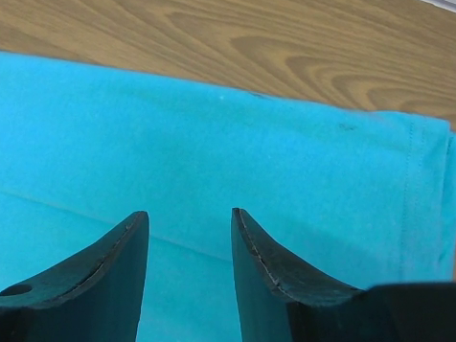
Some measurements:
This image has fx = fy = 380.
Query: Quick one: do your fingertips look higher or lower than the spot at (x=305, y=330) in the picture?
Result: higher
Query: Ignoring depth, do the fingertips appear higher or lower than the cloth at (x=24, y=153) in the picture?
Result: lower
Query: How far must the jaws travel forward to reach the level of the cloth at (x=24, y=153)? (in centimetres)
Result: 8.6
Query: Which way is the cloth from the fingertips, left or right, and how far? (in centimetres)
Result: left: 11.0
